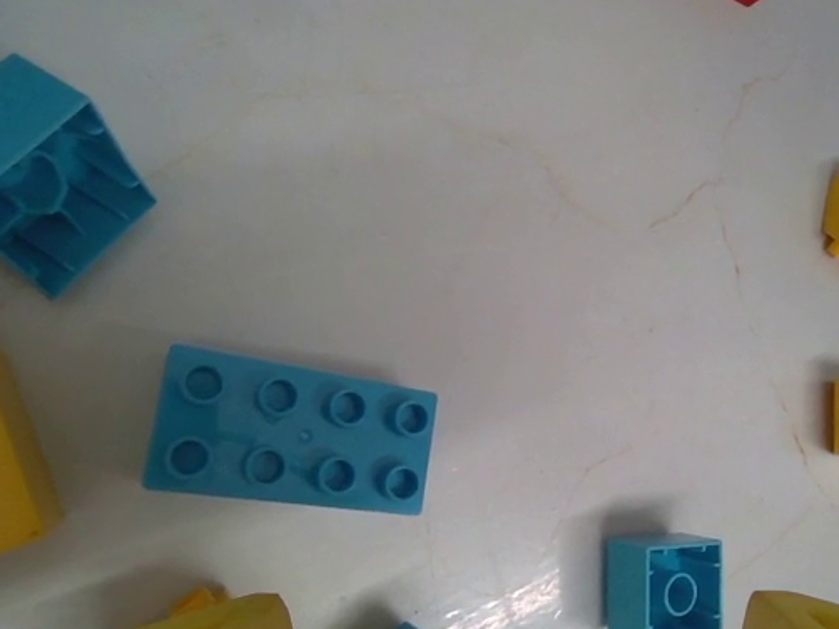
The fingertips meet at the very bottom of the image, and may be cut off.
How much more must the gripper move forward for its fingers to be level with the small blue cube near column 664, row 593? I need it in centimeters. That'd be 8.3 cm.
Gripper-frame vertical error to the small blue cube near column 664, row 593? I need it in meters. It's 0.072 m down.
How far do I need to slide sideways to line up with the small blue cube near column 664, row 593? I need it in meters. Close to 0.046 m to the right.
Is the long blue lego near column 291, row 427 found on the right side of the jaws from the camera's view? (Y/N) N.
